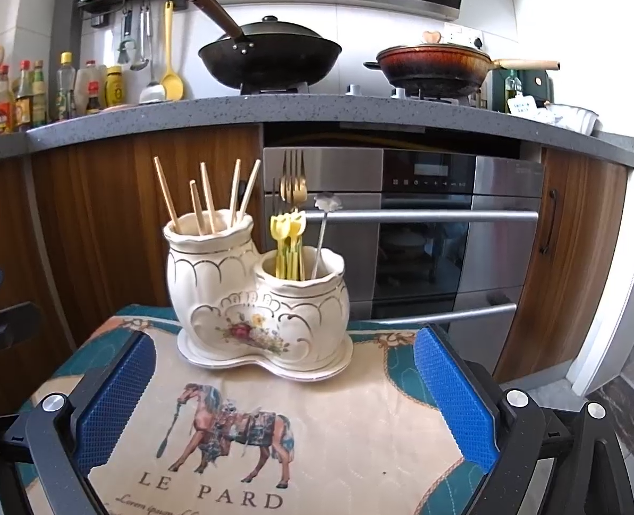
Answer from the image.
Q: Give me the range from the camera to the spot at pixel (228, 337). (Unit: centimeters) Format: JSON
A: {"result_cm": 29.1}
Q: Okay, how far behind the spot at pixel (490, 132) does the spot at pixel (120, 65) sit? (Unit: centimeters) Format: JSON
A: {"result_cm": 29.9}
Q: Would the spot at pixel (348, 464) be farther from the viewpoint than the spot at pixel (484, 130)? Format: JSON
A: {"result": false}
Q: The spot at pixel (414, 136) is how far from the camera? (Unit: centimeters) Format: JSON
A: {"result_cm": 62.4}
